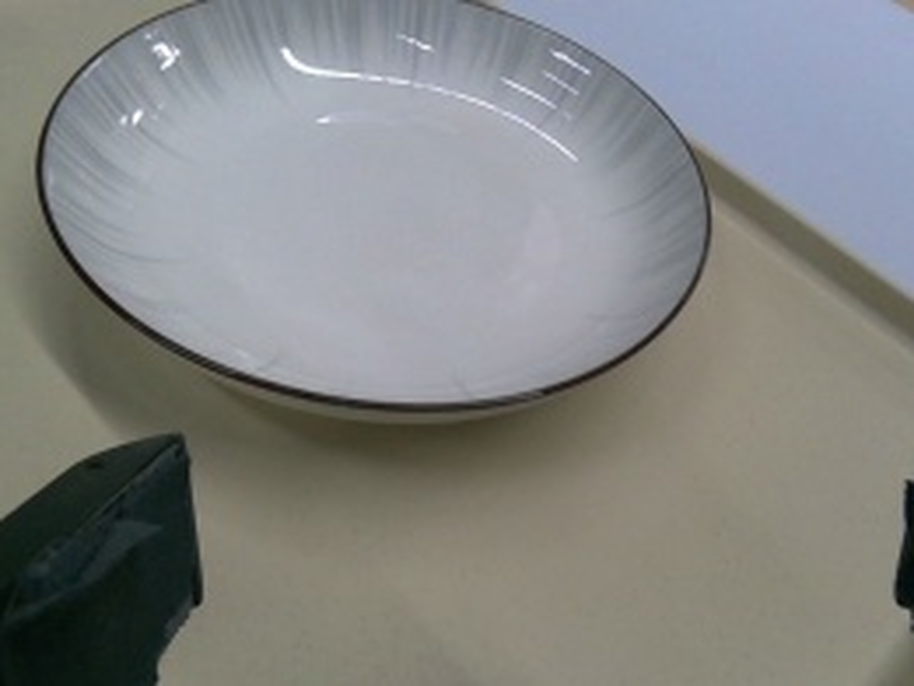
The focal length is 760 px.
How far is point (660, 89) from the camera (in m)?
0.319
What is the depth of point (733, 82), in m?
0.334
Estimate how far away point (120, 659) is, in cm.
7.2
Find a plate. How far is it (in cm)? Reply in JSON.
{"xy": [372, 194], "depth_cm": 24.0}
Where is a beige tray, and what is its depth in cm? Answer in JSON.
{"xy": [548, 631], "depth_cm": 17.2}
